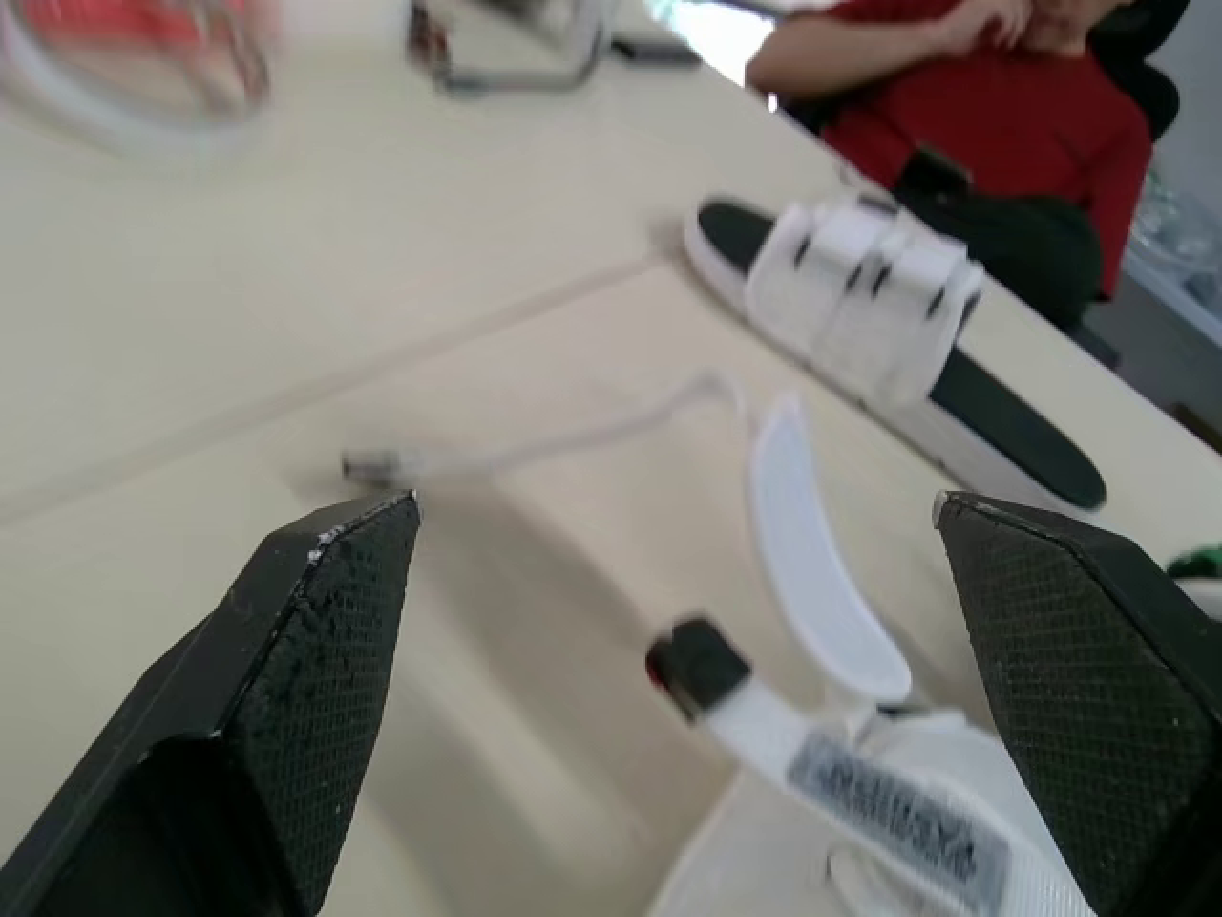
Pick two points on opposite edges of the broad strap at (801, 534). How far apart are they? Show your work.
True span ≈ 6.5 cm
Edges: (759, 431), (869, 701)
Apparent span = √((869 − 759)² + (701 − 431)²) = 292 px
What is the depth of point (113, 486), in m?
0.181
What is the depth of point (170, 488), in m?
0.187
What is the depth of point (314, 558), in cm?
7.2
